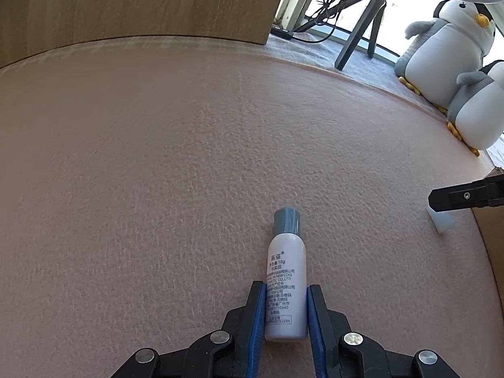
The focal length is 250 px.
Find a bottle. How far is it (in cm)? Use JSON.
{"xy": [285, 323], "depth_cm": 10.6}
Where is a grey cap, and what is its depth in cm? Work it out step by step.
Position in the image: (287, 217)
Edges: (274, 221), (299, 221)
Size in pixels = 299 - 274 = 25 px
Actual size: about 1.5 cm
Depth = focal length * actual size / size in pixels = 250 * 1.5 / 25 = 15.0 cm
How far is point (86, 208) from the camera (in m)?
0.112
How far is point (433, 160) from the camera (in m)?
0.276
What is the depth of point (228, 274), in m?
0.128
